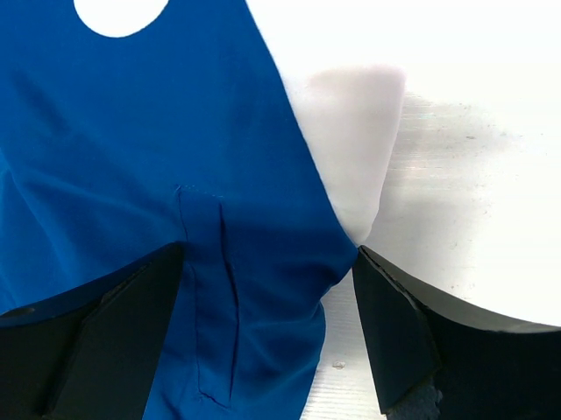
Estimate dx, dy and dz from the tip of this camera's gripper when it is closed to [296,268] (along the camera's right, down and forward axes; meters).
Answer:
(0.013, 0.006, -0.001)

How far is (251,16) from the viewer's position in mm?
125

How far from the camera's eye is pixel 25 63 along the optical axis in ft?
0.439

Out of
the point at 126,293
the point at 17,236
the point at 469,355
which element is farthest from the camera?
the point at 17,236

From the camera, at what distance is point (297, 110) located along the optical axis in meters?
0.138

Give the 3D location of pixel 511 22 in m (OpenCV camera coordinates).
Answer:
(0.080, -0.067, 0.118)

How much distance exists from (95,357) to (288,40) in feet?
0.400

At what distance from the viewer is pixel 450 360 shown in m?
0.065

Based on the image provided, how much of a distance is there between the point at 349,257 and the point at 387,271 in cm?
3.8

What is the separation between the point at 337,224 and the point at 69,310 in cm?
10.1

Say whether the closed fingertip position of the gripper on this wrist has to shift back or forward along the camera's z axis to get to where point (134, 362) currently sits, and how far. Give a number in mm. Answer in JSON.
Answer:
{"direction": "back", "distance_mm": 47}

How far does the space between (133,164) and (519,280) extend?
176 mm

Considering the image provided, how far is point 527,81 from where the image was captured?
4.88 inches

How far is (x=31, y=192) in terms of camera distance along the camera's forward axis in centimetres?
14.6

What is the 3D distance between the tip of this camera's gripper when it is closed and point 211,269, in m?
0.026

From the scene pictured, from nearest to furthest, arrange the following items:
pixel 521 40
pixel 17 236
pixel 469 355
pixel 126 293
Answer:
pixel 469 355
pixel 126 293
pixel 521 40
pixel 17 236

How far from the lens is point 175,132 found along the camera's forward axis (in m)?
0.138

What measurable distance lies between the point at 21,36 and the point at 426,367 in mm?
177

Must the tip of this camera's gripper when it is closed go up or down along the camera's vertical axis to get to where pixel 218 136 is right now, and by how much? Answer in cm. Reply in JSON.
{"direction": "up", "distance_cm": 4.8}

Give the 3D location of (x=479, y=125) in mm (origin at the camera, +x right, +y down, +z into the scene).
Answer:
(77, -35, 132)

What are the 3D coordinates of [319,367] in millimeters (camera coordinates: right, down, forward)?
(22, 85, 191)

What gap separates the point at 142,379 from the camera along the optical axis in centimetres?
10.9

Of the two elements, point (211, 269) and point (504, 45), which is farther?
point (211, 269)

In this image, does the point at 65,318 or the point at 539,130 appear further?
the point at 539,130

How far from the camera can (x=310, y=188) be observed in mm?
143

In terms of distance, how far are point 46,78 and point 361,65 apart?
125 millimetres

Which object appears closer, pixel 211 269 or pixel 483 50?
pixel 483 50
